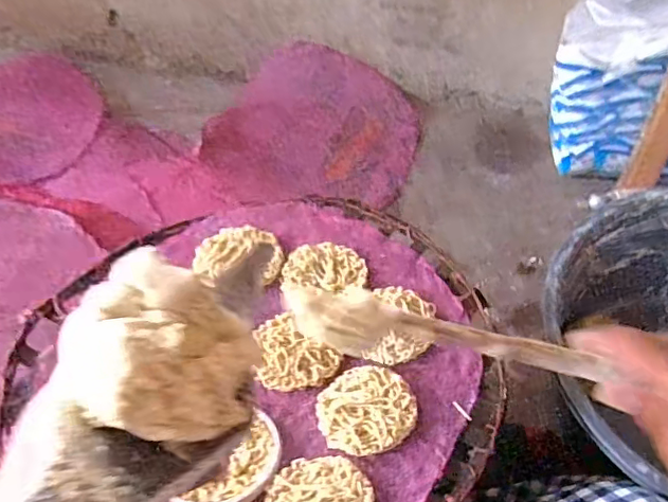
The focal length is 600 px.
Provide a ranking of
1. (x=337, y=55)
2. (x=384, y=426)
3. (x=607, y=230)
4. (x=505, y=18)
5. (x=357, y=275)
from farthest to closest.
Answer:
(x=337, y=55) > (x=505, y=18) > (x=607, y=230) > (x=357, y=275) > (x=384, y=426)

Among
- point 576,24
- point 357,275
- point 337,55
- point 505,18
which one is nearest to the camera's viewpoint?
point 357,275

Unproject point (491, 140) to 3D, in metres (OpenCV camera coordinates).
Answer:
(0.269, -0.186, 1.003)

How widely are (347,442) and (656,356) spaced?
0.990 ft

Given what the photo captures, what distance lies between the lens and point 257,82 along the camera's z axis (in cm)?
108.3

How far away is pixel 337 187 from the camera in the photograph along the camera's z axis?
94.7 centimetres

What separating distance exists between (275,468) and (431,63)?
2.468 ft

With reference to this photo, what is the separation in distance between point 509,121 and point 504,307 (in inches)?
15.47

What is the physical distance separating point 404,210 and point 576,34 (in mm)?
352

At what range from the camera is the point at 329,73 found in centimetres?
104.5

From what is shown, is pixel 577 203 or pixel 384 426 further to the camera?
pixel 577 203

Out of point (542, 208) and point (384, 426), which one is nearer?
point (384, 426)

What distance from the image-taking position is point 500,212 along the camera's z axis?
914mm

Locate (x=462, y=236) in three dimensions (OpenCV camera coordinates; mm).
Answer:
(192, -22, 876)

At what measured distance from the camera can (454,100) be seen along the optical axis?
3.395 feet

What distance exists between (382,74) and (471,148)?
19.1 cm

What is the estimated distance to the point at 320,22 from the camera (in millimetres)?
1024

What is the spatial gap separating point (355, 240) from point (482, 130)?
0.522m

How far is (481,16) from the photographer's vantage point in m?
0.941

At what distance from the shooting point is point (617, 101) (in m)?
0.870

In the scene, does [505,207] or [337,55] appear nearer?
[505,207]

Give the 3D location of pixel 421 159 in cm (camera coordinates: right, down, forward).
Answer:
(14.8, -14.7, 98.8)

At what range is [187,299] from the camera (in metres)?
0.247
